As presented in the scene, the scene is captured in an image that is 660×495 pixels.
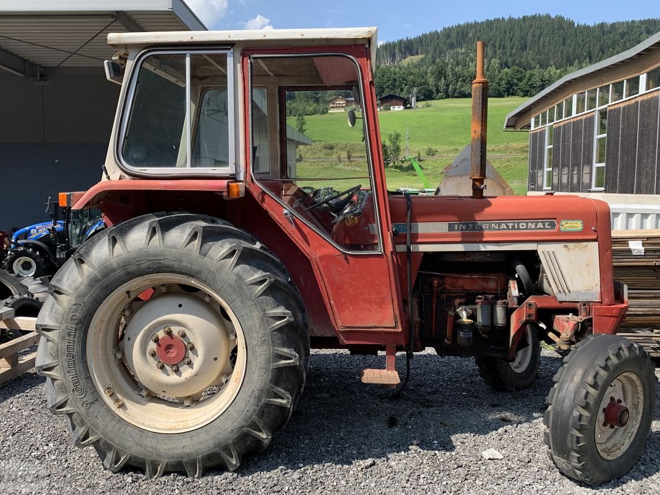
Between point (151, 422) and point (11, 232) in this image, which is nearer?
point (151, 422)

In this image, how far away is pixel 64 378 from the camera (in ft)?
9.33

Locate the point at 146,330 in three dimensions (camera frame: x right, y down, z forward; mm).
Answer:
(-1024, 466, 3000)

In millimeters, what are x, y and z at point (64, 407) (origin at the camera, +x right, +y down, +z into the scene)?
(-1410, 850, 2857)

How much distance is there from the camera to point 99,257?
2842 mm

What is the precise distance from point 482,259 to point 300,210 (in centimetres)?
127

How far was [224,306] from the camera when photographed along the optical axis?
293cm

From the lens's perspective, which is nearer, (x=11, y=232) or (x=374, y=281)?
(x=374, y=281)

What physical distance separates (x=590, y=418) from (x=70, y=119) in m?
14.9

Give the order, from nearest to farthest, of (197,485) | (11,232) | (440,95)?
1. (197,485)
2. (11,232)
3. (440,95)

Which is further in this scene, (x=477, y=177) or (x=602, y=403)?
(x=477, y=177)

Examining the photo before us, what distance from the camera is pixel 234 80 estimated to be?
299 centimetres

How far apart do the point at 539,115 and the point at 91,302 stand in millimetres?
23341

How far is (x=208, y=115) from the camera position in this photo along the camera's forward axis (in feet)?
10.3

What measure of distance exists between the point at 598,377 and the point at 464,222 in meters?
1.14

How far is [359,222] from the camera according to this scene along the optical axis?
3.17 m

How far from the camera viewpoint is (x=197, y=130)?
3082mm

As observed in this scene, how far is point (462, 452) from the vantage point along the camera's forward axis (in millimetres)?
3116

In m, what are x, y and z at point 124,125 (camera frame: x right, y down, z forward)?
(-1.16, -0.69, 3.01)

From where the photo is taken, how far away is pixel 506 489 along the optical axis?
276 centimetres

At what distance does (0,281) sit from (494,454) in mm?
5397

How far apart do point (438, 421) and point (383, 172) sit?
1684mm

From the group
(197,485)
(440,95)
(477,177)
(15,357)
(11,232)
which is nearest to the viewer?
(197,485)
